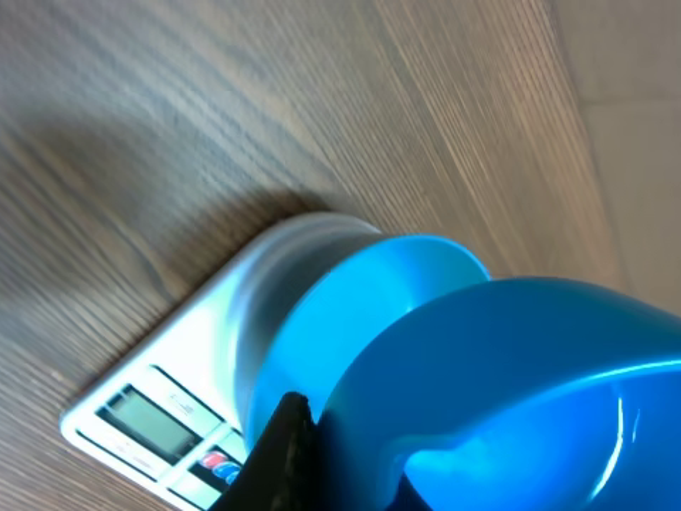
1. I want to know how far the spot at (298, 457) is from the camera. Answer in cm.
6.9 centimetres.
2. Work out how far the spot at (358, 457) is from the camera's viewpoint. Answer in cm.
6.9 centimetres.
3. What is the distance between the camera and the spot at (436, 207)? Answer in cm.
37.3 centimetres.
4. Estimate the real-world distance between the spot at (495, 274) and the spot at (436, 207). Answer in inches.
4.3 inches.
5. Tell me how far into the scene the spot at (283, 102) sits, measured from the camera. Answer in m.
0.281 metres.
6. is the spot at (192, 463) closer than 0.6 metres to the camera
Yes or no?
Yes.
